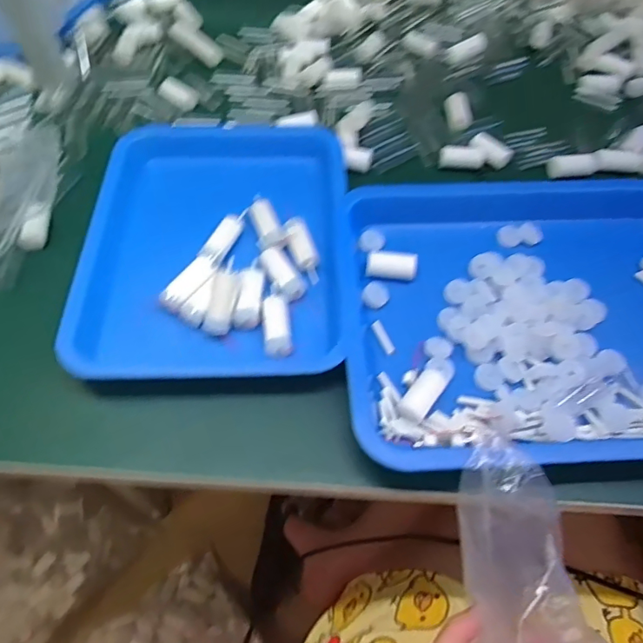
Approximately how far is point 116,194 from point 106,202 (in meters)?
0.014

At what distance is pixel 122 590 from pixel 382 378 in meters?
0.853

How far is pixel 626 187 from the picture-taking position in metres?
0.530

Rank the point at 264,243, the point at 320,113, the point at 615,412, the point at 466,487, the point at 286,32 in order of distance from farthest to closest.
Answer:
1. the point at 286,32
2. the point at 320,113
3. the point at 264,243
4. the point at 615,412
5. the point at 466,487

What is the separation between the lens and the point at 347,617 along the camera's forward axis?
52.5cm

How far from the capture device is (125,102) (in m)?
0.571

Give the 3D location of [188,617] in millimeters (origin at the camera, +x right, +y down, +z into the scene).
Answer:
(-226, 505, 873)

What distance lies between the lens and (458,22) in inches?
25.16

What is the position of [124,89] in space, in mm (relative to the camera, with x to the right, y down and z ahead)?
(-224, -264, 583)

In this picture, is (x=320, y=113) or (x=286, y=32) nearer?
(x=320, y=113)

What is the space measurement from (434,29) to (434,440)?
526 millimetres

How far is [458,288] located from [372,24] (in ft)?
1.401

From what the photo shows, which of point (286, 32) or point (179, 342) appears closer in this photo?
point (179, 342)

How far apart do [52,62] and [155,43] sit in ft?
0.415

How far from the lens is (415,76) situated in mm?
602

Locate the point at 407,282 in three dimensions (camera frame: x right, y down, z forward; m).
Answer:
(0.073, -0.033, 0.437)

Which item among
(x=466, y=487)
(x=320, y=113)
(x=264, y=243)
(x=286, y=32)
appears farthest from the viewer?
(x=286, y=32)

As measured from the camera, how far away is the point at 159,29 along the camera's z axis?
653mm

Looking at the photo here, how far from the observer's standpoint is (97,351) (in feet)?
1.279

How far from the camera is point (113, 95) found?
0.577 metres

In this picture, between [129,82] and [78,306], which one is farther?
[129,82]

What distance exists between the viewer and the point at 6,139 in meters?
0.527
